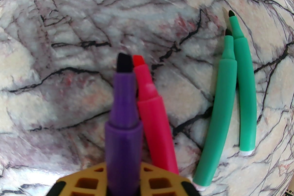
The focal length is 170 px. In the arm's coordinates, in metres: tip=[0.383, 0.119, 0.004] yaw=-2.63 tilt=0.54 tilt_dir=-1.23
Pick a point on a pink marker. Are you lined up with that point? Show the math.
Pink marker: at (154, 118)
Spot straight below the gripper: (128, 155)
Gap right in the image ~ 0.013 m
Gap up in the image ~ 0.025 m
Image right, in the arm's axes = (cos(yaw), sin(yaw)) = (cos(-2.63), sin(-2.63)) = (-0.872, -0.490)
Image up, in the arm's axes = (-sin(yaw), cos(yaw)) = (0.490, -0.872)
Move = gap right * image right + gap up * image up = 0.013 * (-0.872, -0.490) + 0.025 * (0.490, -0.872) = (0.001, -0.028) m
New position = tip + move = (0.383, 0.119) + (0.001, -0.028) = (0.384, 0.091) m
Distance to move = sqrt(0.001**2 + (-0.028)**2) = 0.028 m
Lined up (within 0.02 m)? 0.028 >= 0.02, so no
